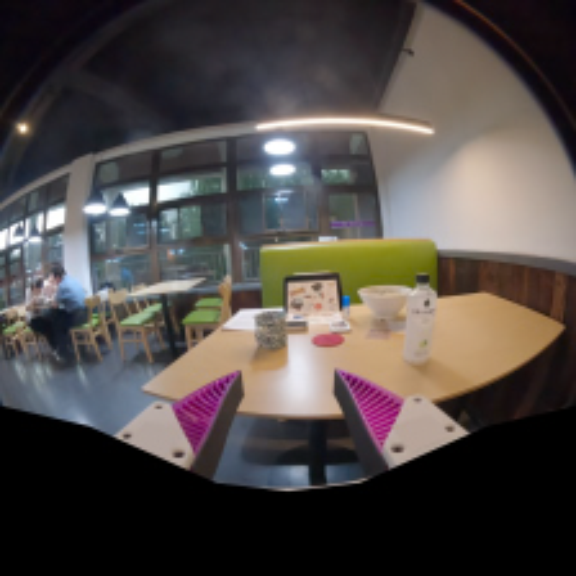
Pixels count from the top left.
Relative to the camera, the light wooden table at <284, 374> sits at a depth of 0.4 m.
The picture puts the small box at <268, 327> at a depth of 0.6 m.
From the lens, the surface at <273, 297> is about 1.5 m away.
